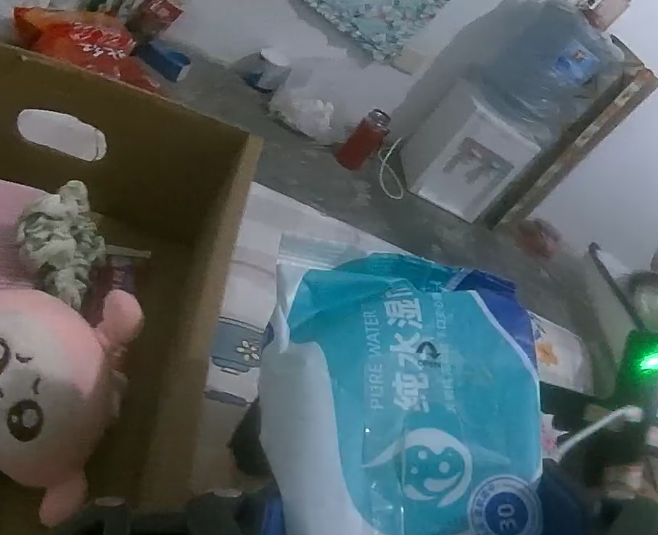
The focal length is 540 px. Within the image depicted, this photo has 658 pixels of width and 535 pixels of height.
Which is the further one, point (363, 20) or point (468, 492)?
point (363, 20)

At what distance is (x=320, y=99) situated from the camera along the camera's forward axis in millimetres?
1588

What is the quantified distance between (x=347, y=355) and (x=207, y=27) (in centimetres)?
165.8

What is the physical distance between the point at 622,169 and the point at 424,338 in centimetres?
197.2

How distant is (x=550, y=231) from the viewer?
6.318 ft

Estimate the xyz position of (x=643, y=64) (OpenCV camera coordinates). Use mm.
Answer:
(923, -662, 1393)

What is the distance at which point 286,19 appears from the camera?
1531mm

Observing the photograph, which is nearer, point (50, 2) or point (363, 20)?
point (50, 2)

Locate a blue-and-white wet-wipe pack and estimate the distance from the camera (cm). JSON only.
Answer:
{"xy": [411, 414], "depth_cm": 11.6}

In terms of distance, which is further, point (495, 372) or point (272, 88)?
point (272, 88)

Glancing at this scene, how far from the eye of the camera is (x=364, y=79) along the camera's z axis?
1.651 m

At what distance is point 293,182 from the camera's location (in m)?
1.383

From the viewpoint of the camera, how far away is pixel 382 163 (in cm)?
168.1

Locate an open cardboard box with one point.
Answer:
(201, 224)

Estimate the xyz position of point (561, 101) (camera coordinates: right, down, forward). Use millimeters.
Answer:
(659, -510, 1453)

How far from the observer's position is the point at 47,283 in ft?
0.994

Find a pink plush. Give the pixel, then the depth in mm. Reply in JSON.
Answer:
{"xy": [27, 398], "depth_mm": 195}

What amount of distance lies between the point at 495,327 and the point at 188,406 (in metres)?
0.113

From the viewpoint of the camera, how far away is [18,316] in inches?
7.90

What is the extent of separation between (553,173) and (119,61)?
132.7 cm
